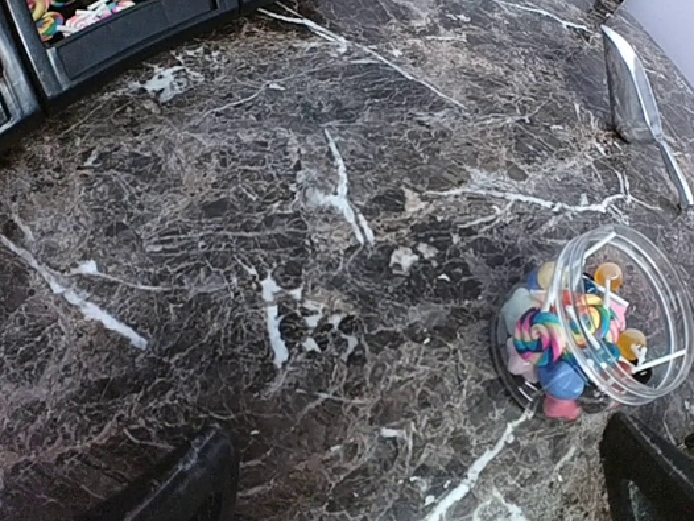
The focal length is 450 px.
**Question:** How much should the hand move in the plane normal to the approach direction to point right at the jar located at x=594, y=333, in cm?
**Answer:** Right: 7.6 cm, then down: 3.4 cm

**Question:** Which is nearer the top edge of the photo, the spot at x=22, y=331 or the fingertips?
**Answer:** The spot at x=22, y=331

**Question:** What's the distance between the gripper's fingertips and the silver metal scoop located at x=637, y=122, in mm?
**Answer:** 347 mm

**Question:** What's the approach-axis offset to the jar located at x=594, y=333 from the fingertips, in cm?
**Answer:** 8.2 cm

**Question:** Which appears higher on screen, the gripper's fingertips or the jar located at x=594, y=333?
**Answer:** The jar located at x=594, y=333

